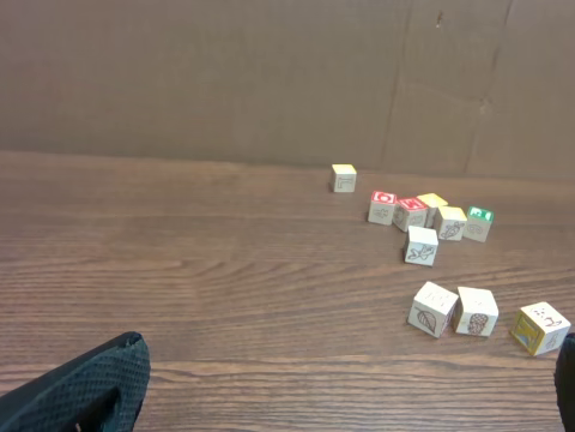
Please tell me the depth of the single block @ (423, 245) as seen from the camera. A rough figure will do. 0.41 m
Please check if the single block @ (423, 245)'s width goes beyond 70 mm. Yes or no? No
